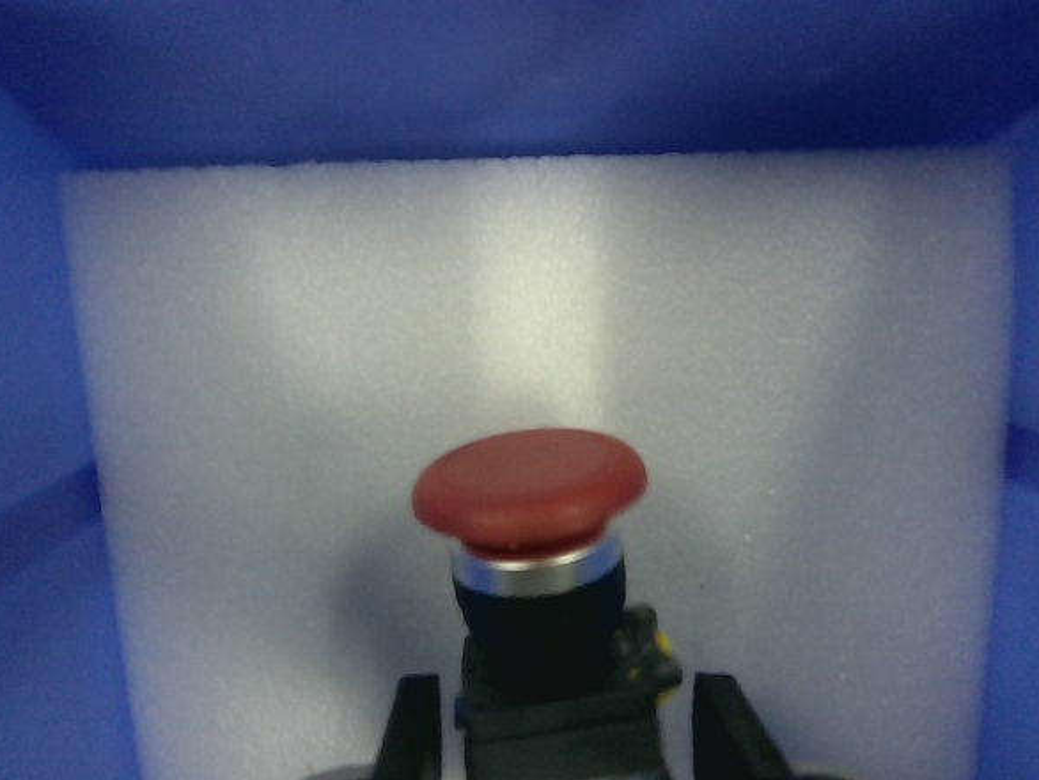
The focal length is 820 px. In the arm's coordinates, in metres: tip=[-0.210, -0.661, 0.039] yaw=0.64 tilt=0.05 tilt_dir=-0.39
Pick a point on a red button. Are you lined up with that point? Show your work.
Red button: pixel (520, 495)
Going straight down, the gripper lands at: (567, 728)
Gap right in the picture ≈ -0.010 m
Gap up in the picture ≈ 0.052 m
Picture right, in the arm's axes = (cos(yaw), sin(yaw)) = (cos(0.64), sin(0.64)) = (0.802, 0.597)
Picture up, in the arm's axes = (-sin(yaw), cos(yaw)) = (-0.597, 0.802)
Move = gap right × picture right + gap up × picture up = -0.010 × (0.802, 0.597) + 0.052 × (-0.597, 0.802) = (-0.039, 0.036) m
Target = tip + move = (-0.210, -0.661) + (-0.039, 0.036) = (-0.249, -0.625) m
Distance to move = √((-0.039)² + 0.036²) = 0.053 m
Lined up (within 0.02 m)? 0.053 ≥ 0.02, so no
